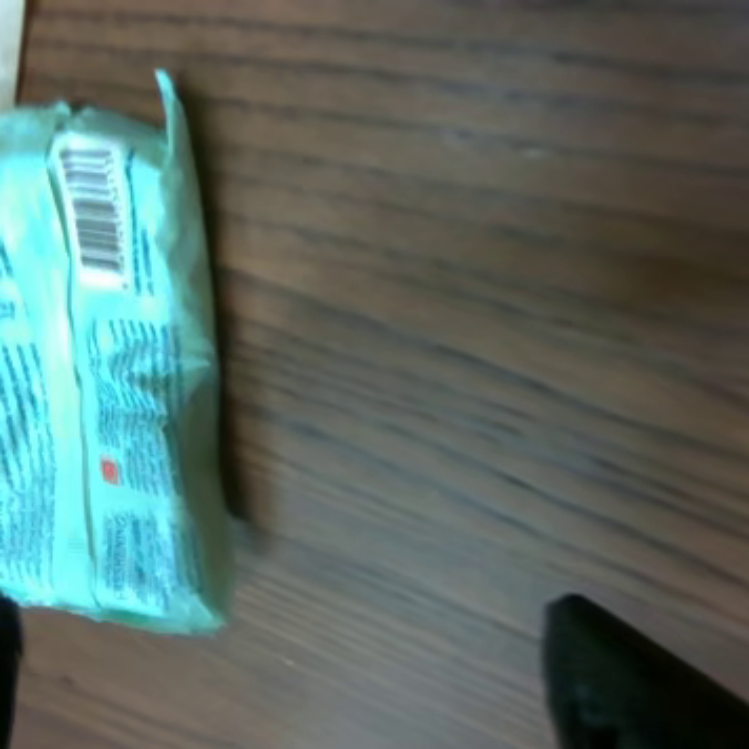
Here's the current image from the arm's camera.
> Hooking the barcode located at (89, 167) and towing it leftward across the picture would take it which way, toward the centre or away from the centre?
away from the centre
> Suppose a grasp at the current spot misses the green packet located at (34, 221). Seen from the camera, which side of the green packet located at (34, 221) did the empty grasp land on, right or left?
right
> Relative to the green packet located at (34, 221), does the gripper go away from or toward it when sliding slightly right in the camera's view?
away from
